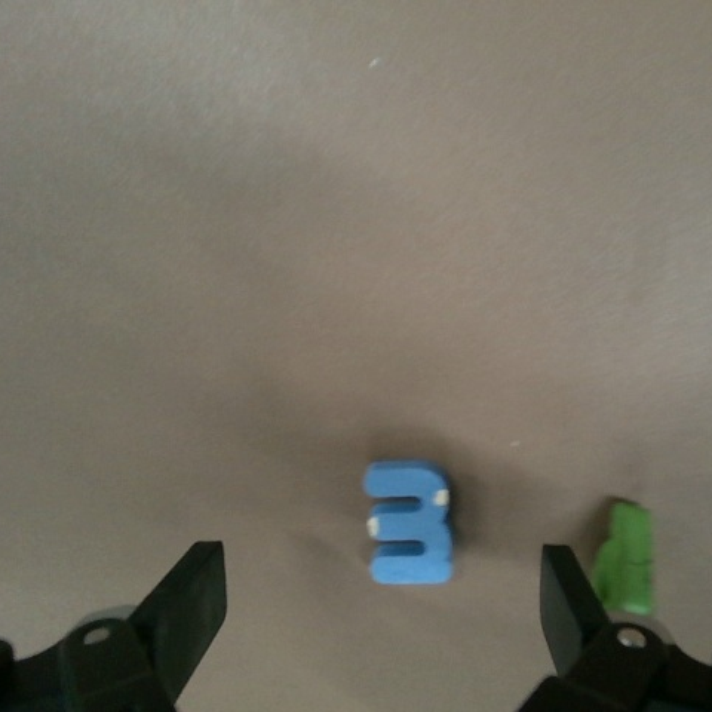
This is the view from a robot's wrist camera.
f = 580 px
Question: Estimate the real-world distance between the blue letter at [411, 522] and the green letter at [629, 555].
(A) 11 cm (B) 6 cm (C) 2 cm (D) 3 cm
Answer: B

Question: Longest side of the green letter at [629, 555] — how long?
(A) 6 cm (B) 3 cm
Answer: B

